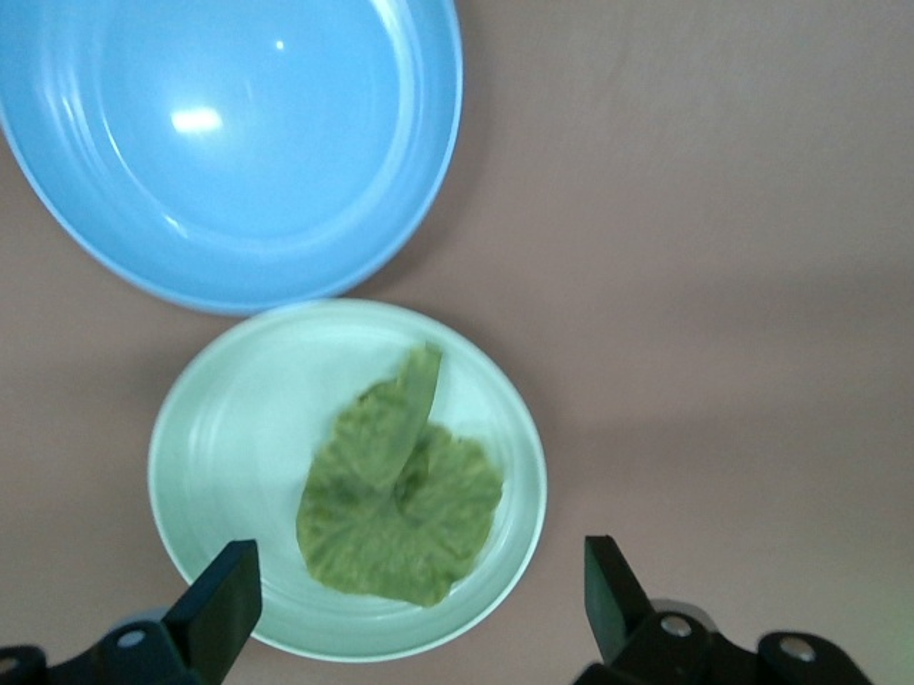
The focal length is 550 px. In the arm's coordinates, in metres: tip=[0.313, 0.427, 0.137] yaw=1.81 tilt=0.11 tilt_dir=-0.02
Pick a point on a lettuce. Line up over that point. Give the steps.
Lettuce: pixel (399, 493)
Going straight down, the gripper lands at: (443, 408)
Error right in the picture ~ -0.024 m
Error up in the picture ~ -0.045 m
Picture right, in the arm's axes = (cos(yaw), sin(yaw)) = (cos(1.81), sin(1.81)) = (-0.237, 0.972)
Picture up, in the arm's axes = (-sin(yaw), cos(yaw)) = (-0.972, -0.237)
Move = error right * picture right + error up * picture up = -0.024 * (-0.237, 0.972) + (-0.045) * (-0.972, -0.237) = (0.049, -0.013) m
Goal = tip + move = (0.313, 0.427) + (0.049, -0.013) = (0.362, 0.414) m
Length of the move = sqrt(0.049**2 + (-0.013)**2) = 0.051 m
Lined up already (within 0.02 m)? 0.051 >= 0.02, so no
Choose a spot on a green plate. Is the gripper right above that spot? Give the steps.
Green plate: pixel (202, 444)
Going straight down, the gripper lands at: (443, 408)
Error right in the picture ~ -0.129 m
Error up in the picture ~ -0.020 m
Picture right, in the arm's axes = (cos(yaw), sin(yaw)) = (cos(1.81), sin(1.81)) = (-0.237, 0.972)
Picture up, in the arm's axes = (-sin(yaw), cos(yaw)) = (-0.972, -0.237)
Move = error right * picture right + error up * picture up = -0.129 * (-0.237, 0.972) + (-0.020) * (-0.972, -0.237) = (0.050, -0.121) m
Goal = tip + move = (0.313, 0.427) + (0.050, -0.121) = (0.363, 0.306) m
Length of the move = sqrt(0.050**2 + (-0.121)**2) = 0.131 m
Lined up (within 0.02 m)? 0.131 >= 0.02, so no
